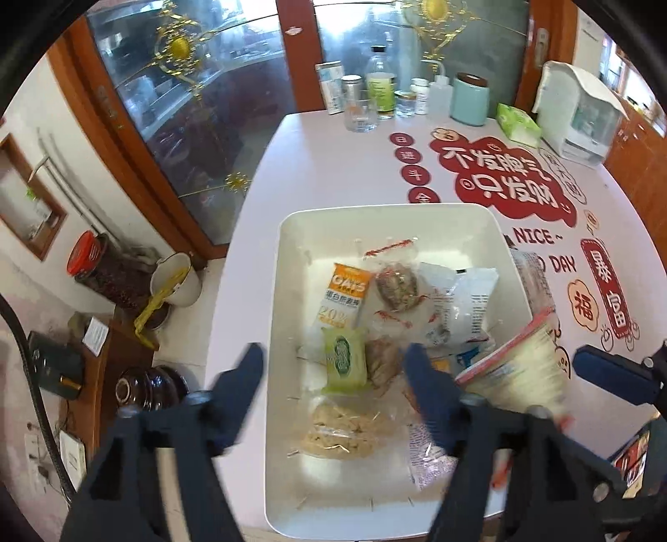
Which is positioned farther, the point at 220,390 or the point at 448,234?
the point at 448,234

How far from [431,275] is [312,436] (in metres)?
0.197

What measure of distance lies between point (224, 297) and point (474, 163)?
1.734 feet

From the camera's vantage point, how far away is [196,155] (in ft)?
2.523

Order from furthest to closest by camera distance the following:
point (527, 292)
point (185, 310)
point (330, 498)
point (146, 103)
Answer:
point (185, 310), point (146, 103), point (527, 292), point (330, 498)

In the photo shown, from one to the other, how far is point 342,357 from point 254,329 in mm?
125

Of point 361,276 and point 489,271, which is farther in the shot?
point 361,276

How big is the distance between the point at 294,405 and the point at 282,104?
780mm

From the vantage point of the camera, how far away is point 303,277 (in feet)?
1.072

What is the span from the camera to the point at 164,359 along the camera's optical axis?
106.6 centimetres

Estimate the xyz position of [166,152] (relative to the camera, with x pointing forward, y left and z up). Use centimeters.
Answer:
(72.8, 62.3, 49.3)

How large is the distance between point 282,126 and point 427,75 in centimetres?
42.2

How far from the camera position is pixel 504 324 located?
0.756 ft

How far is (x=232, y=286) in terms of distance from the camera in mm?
343

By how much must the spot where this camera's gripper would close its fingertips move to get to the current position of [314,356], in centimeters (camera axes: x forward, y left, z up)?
(13.4, 1.9, -4.4)

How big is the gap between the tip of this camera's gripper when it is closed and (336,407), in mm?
125

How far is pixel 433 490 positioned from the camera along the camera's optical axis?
0.186 meters

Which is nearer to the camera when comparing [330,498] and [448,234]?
[330,498]

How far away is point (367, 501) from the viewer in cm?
19.1

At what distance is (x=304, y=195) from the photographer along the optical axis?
0.417 metres

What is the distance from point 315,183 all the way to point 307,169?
0.051 m

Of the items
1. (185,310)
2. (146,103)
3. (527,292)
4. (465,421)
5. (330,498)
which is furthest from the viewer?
(185,310)

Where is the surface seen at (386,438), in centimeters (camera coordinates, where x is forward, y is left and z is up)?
(21.0, -5.3, -15.0)

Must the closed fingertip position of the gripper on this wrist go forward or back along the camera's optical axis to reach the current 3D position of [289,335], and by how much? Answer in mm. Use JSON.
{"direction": "forward", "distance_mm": 128}

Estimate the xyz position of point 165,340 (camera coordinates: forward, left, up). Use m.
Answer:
(1.120, 0.873, -0.300)

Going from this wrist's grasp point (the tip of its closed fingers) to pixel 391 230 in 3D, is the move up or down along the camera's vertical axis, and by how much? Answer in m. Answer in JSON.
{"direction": "up", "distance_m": 0.097}

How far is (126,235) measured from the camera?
39.34 inches
